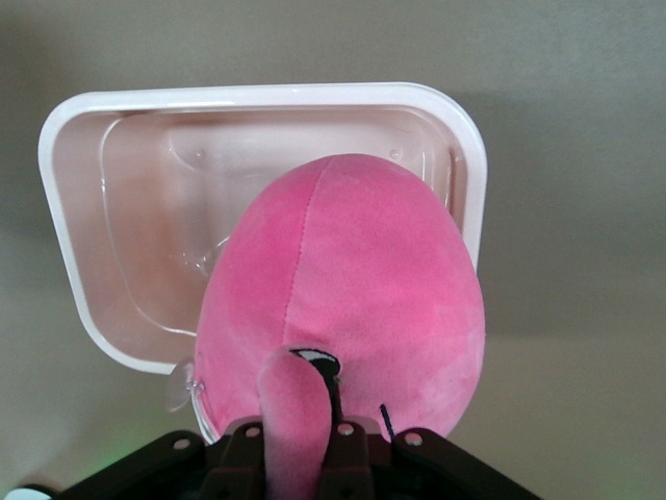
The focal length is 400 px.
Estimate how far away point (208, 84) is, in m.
0.401
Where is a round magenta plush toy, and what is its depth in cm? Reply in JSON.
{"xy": [346, 265], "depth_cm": 16.4}
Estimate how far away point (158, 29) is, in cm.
39.1
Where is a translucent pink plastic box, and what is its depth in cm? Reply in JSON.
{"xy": [153, 172], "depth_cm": 42.8}
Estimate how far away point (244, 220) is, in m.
0.198
